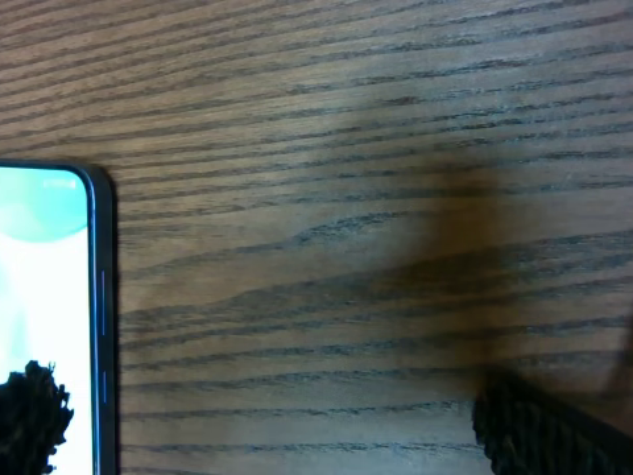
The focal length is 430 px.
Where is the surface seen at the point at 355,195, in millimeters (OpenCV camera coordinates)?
(9, -10, 103)

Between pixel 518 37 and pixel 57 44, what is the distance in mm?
120

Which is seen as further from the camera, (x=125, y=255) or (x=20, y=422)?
(x=125, y=255)

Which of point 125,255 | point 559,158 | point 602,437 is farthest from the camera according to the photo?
point 125,255

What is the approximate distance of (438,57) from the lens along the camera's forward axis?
3.74 inches

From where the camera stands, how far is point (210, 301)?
115mm

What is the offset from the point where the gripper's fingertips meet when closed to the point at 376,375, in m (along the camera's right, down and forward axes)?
(0.022, 0.000, 0.013)

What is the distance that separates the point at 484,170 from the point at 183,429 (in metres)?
0.107

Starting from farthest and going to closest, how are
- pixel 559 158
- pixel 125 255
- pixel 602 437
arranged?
1. pixel 125 255
2. pixel 559 158
3. pixel 602 437

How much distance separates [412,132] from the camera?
0.098 meters

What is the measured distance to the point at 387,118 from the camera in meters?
0.099

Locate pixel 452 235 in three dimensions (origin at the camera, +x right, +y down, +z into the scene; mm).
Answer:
(30, 0, 99)

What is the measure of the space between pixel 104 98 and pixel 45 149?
0.026 m

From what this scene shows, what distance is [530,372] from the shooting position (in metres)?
0.099

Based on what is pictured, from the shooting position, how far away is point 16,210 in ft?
0.383

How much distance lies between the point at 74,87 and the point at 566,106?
12.4 cm

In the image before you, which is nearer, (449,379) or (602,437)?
(602,437)

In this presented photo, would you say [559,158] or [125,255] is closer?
[559,158]

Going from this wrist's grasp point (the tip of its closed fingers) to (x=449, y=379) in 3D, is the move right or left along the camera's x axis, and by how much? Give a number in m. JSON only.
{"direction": "right", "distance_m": 0.039}

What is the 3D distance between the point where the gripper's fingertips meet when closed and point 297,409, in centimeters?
2.2

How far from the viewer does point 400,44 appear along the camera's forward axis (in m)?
0.096

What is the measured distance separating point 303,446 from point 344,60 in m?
0.098

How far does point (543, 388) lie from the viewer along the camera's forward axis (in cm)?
9.9

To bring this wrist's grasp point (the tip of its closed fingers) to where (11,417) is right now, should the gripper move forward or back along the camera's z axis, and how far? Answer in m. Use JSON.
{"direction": "back", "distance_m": 0.025}

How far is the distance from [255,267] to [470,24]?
7.4cm

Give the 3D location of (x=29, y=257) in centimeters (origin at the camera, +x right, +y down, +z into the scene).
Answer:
(-8.4, 0.6, 11.8)

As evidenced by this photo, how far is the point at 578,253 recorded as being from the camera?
0.094 m
